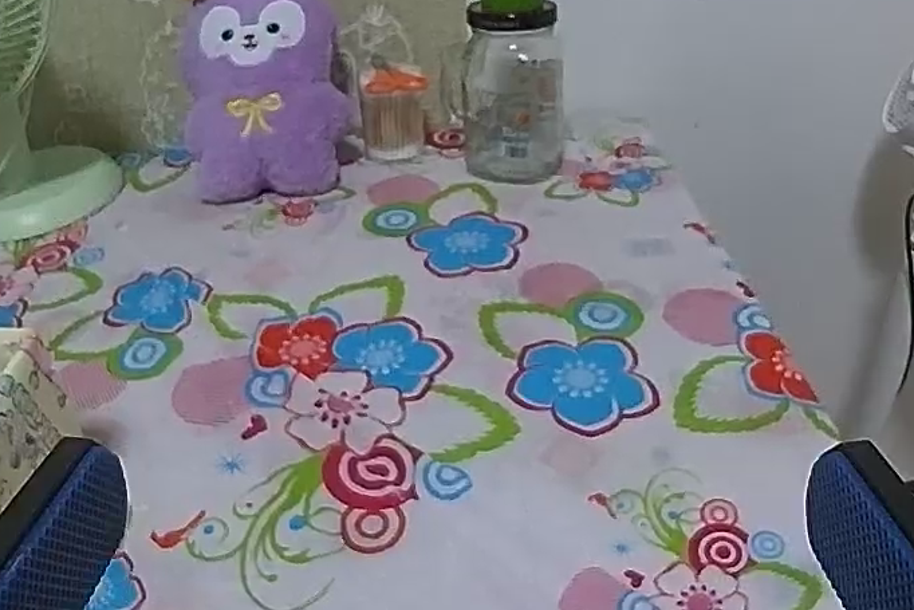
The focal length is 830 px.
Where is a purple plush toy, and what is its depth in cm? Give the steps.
Location: (257, 46)
Edges: (185, 80), (330, 68)
Span in the image = sqrt((330 - 185)^2 + (80 - 68)^2) = 145 px
True span ≈ 12.4 cm
Distance from the camera = focal length * true span / span in the image = 830 * 12.4 / 145 = 71.0 cm
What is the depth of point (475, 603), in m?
0.309
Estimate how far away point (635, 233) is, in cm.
58.6
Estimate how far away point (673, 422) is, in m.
0.403
